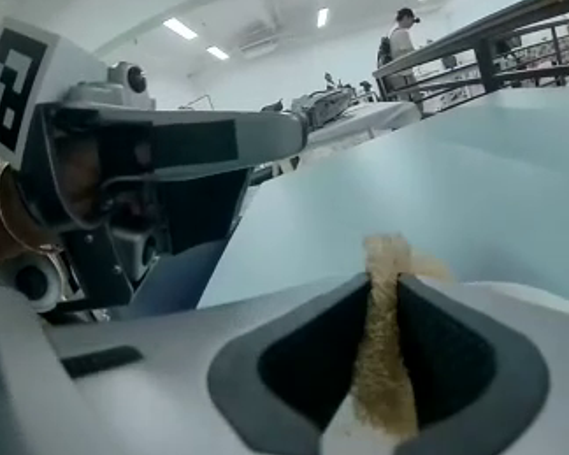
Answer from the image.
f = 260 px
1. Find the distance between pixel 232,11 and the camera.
about 367.8 centimetres
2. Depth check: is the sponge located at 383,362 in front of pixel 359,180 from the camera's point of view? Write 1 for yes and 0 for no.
1
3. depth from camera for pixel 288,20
about 382.3 centimetres
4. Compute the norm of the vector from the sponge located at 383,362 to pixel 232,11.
about 512.9 centimetres
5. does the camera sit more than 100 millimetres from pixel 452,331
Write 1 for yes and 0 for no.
0
